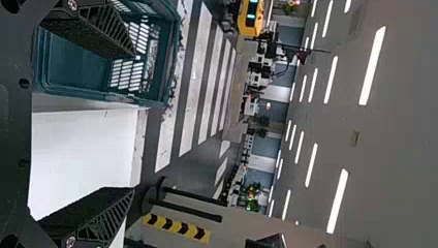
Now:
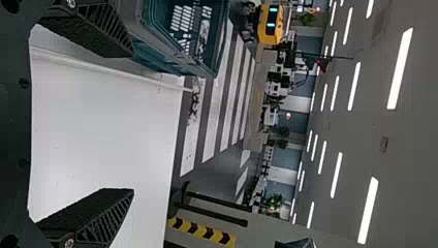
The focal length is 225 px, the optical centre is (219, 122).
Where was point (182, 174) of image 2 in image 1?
[157, 169]
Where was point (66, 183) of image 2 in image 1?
out of view
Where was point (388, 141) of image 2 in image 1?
[359, 135]
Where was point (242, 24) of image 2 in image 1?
[221, 14]
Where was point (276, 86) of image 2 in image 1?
[256, 76]
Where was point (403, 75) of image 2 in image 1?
[375, 73]
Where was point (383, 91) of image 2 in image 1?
[357, 87]
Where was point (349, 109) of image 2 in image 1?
[325, 102]
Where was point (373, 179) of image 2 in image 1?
[343, 171]
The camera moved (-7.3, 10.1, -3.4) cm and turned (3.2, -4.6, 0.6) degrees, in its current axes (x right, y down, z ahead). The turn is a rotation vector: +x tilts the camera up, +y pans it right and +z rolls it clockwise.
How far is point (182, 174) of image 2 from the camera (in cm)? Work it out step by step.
In image 1: (157, 169)
Lens distortion: small
Corrected for the turn = (157, 169) rotated by (-3.2, 4.6, -0.6) degrees = (176, 182)
Disparity in y = 182 - 174 = 8 px, too small to triangulate
Depth ~ 277.6 cm
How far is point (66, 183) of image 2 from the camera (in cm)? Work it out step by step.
In image 1: out of view, so can't triangulate
Depth ~ 38.1 cm
